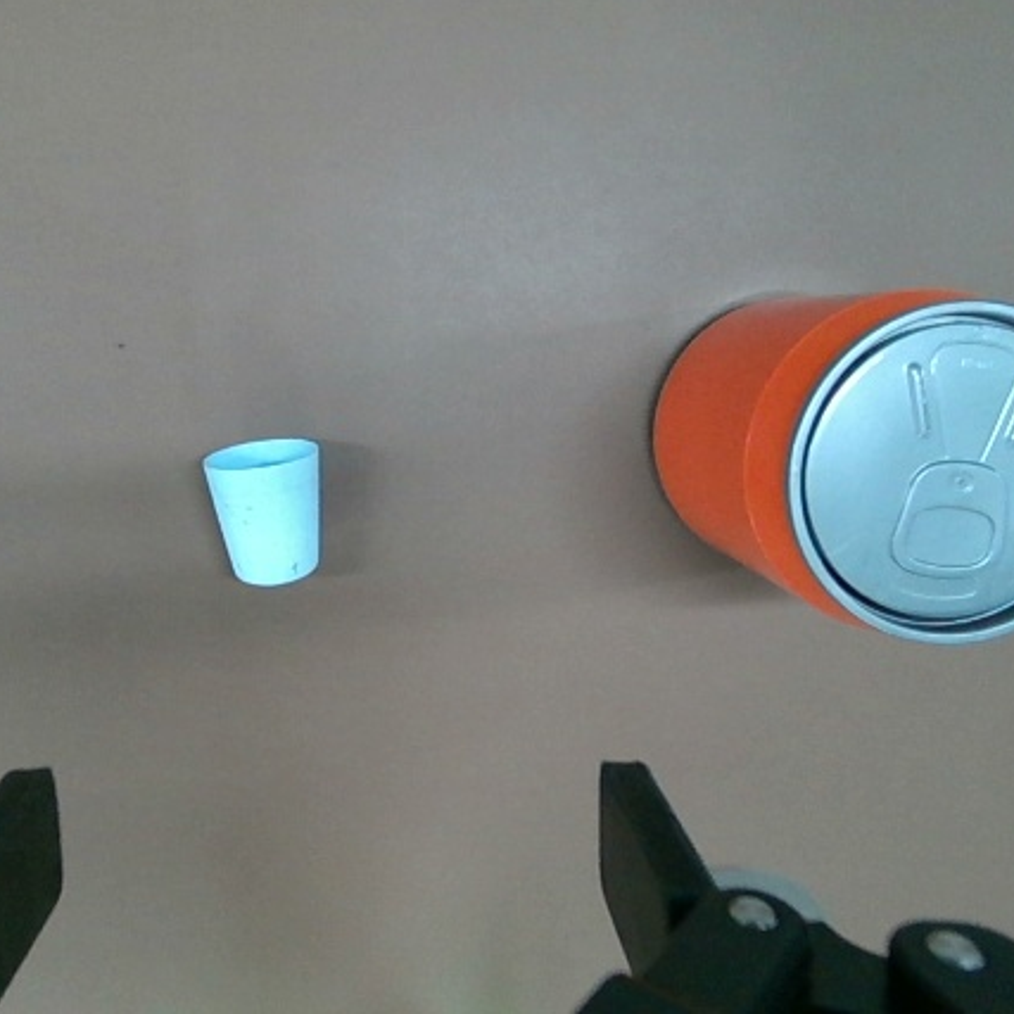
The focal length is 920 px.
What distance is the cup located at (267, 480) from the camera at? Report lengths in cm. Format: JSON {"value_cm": 57.5}
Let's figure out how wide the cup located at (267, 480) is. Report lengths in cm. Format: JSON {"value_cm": 6.6}
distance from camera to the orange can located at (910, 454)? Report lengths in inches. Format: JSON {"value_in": 17.1}
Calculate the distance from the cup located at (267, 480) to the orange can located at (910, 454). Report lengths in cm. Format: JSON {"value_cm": 35.4}
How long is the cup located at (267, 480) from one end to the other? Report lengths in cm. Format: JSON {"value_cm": 10.0}
